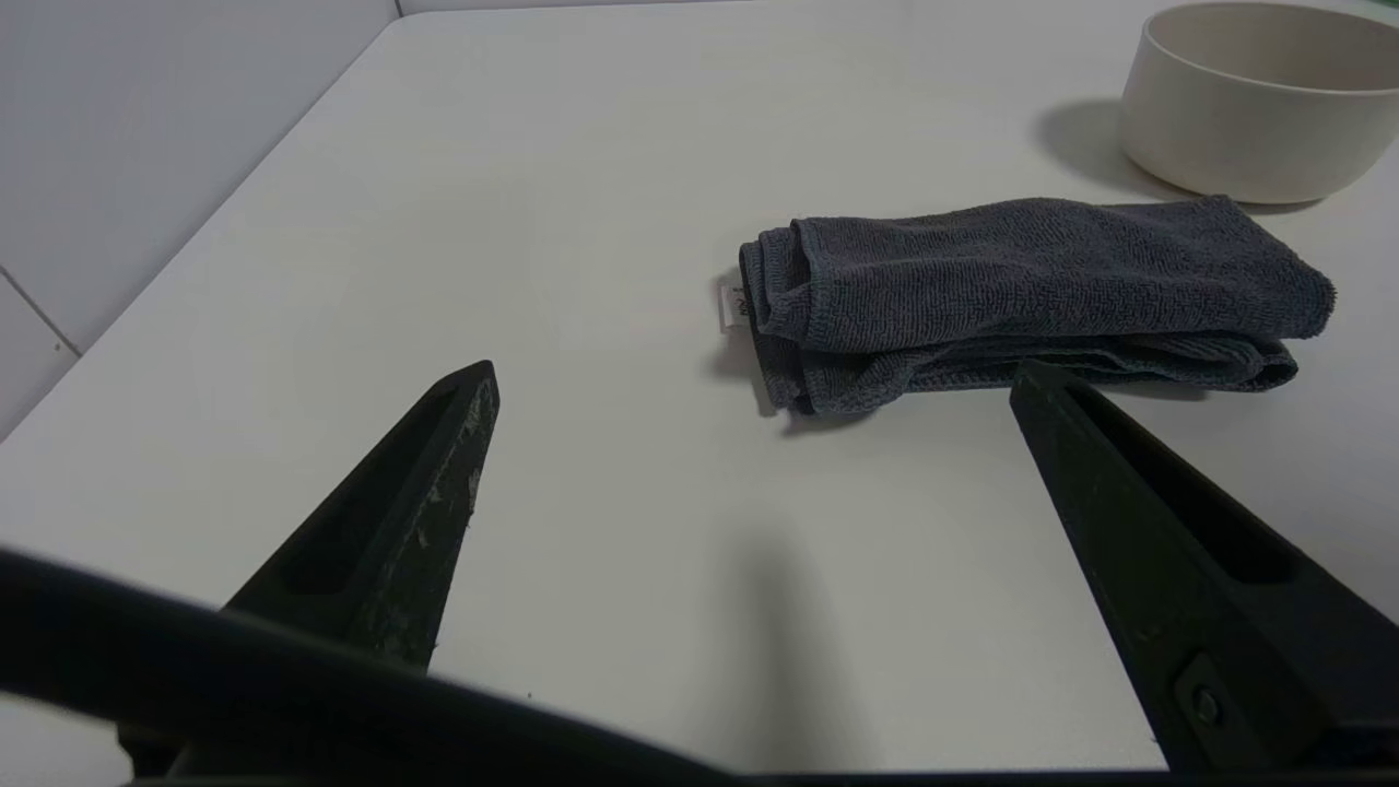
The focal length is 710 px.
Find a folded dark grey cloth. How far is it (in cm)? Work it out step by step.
Position in the image: (1027, 295)
Edges: (748, 318), (1333, 284)
Size in pixels = √((1333 - 748)² + (318 - 284)²) = 586 px
True size ≈ 21.4 cm
Distance = focal length · true size / size in pixels = 710 · 21.4 / 586 = 25.9 cm
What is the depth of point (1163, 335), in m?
0.265
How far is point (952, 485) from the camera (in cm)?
25.6
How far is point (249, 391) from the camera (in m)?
0.307
